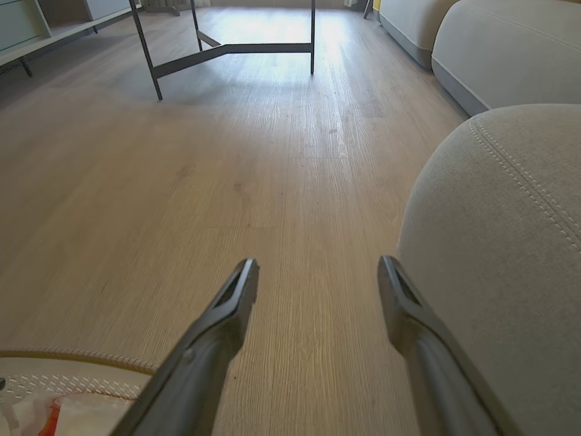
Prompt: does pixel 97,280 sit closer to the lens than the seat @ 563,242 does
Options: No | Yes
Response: No

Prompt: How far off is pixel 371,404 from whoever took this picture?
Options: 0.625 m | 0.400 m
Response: 0.400 m

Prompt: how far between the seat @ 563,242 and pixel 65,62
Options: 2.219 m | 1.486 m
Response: 2.219 m

